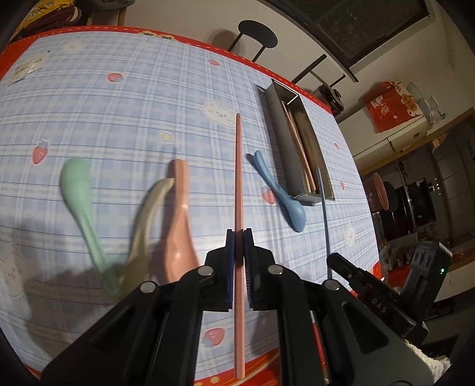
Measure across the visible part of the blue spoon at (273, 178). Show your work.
True span ≈ 14.4 cm
Edge pixels: (256, 150), (304, 227)
Span in the image = √((304 - 256)² + (227 - 150)²) = 91 px
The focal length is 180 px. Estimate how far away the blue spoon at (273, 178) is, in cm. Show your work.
Distance = focal length · true span / span in the image = 180 · 14.4 / 91 = 28.5 cm
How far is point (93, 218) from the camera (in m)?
0.139
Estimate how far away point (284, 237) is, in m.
0.264
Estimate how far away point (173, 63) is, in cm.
27.0
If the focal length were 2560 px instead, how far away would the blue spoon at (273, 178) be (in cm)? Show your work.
Distance = focal length · true span / span in the image = 2560 · 14.4 / 91 = 405.1 cm
